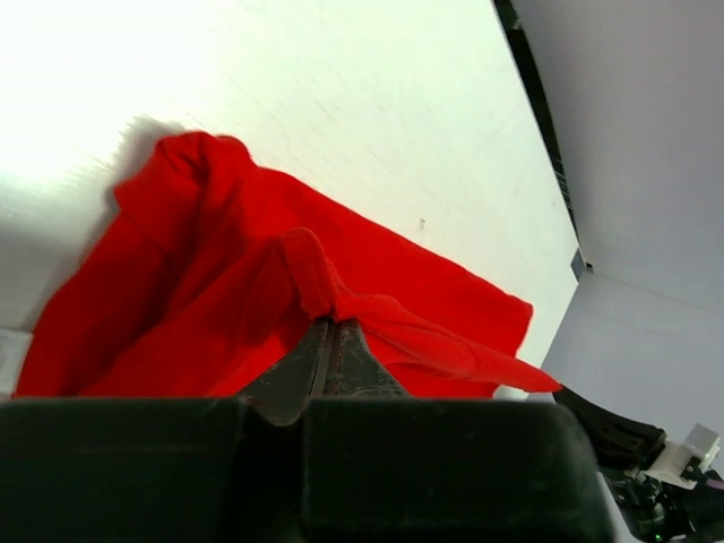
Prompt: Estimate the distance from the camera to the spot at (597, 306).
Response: The depth of the spot at (597, 306) is 87.5 cm.

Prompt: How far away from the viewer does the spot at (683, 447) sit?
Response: The spot at (683, 447) has a depth from the camera of 48.5 cm.

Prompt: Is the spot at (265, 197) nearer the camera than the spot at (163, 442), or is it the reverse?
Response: When the spot at (265, 197) and the spot at (163, 442) are compared by distance to the camera, the closer is the spot at (163, 442).

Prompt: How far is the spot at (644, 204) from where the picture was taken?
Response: The range from the camera to the spot at (644, 204) is 57.9 cm.

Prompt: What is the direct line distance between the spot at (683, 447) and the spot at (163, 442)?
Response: The 3D distance between the spot at (683, 447) and the spot at (163, 442) comes to 61.6 cm.

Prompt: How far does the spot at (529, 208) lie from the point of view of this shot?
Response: The range from the camera to the spot at (529, 208) is 52.8 cm.

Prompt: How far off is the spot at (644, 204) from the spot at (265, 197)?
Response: A straight line from the spot at (265, 197) to the spot at (644, 204) would be 55.6 cm long.

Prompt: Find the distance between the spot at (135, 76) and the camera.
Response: The z-distance from the camera to the spot at (135, 76) is 17.6 cm.

